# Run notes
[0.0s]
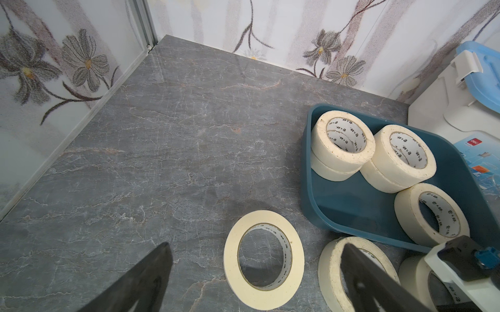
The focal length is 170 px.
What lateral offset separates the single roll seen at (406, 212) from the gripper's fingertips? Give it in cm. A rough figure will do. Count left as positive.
-29
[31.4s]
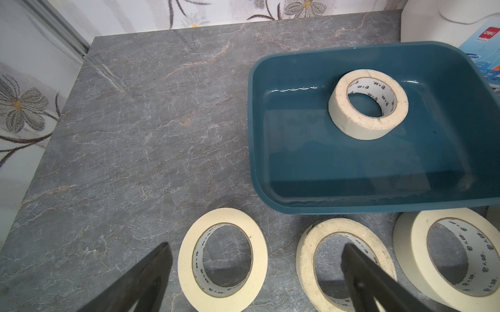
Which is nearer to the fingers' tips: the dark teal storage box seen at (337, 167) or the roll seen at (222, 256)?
roll
